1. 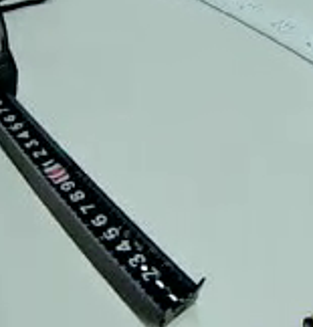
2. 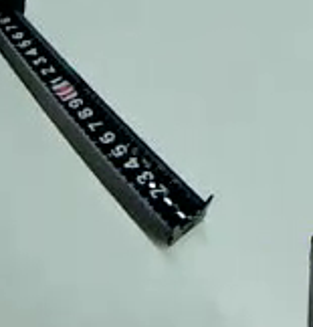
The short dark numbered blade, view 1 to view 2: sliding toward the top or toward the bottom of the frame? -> toward the top
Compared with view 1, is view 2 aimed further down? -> yes
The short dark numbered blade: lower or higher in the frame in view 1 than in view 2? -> lower
